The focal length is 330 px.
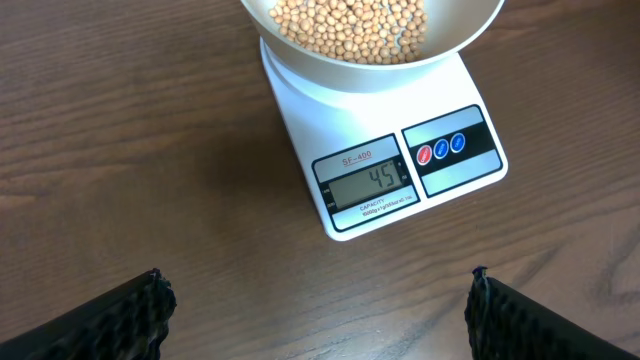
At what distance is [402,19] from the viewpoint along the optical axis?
0.794ft

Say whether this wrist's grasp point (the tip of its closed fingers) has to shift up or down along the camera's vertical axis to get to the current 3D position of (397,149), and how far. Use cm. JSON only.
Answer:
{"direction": "up", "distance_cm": 5.7}

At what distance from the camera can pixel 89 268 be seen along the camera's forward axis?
0.762ft

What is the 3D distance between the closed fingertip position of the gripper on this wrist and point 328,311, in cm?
15.1

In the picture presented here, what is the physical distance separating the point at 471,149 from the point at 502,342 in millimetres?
191

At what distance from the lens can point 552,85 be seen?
28.5 centimetres

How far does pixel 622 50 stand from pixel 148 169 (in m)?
0.430

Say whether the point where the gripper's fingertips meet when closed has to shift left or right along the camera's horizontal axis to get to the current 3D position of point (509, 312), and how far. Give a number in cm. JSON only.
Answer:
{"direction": "right", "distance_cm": 4.8}

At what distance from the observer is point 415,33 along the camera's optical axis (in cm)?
24.1

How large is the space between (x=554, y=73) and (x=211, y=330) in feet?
1.166

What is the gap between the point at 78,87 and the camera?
26.4 centimetres

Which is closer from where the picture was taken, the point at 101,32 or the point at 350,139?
the point at 350,139

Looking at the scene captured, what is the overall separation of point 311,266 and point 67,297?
0.570ft

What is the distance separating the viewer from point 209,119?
0.263 m

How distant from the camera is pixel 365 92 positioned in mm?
209

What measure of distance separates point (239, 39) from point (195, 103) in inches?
2.73

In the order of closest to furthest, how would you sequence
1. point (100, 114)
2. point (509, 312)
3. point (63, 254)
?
point (509, 312)
point (63, 254)
point (100, 114)

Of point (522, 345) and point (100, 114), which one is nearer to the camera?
point (522, 345)

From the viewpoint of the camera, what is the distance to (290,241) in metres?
0.244

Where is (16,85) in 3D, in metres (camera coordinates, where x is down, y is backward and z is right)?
(-0.077, -0.262, -0.249)

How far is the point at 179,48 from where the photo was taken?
0.276 m

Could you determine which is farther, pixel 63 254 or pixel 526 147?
pixel 526 147

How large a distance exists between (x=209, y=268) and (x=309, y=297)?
7.6 centimetres

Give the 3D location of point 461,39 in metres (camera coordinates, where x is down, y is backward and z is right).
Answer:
(-0.079, -0.181, 0.078)

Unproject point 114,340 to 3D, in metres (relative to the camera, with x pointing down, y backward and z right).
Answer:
(0.038, -0.076, -0.049)

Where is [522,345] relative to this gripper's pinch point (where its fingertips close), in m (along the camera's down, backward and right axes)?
(0.005, 0.020, 0.048)

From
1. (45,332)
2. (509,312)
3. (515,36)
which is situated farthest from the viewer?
(515,36)
